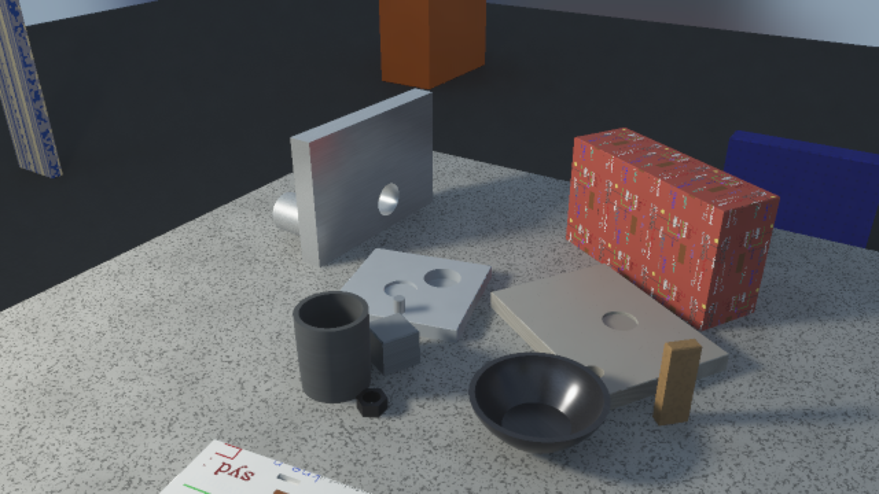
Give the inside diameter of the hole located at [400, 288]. 1.1 inches
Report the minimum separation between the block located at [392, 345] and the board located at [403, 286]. 0.6 inches
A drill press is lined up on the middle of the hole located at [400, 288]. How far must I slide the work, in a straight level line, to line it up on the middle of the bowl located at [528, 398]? 7.7 inches
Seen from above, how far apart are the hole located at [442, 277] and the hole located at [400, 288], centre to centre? 1.6 inches
